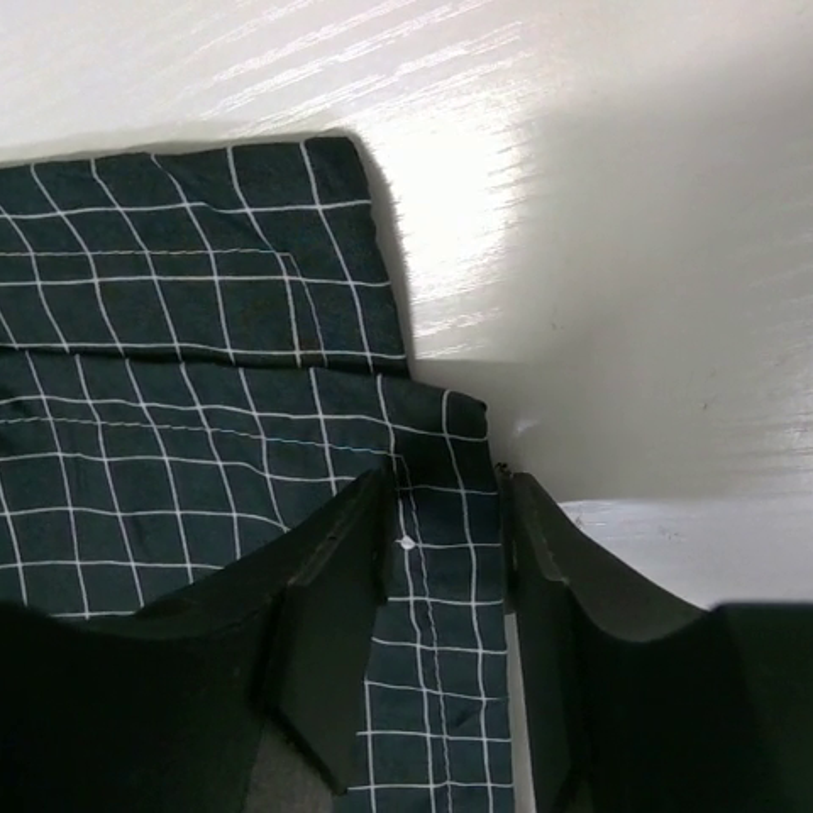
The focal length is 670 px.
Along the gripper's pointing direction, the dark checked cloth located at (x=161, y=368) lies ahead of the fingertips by 26 millimeters.
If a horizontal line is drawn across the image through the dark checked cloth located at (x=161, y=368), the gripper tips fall below it.
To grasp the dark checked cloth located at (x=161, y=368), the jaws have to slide left.
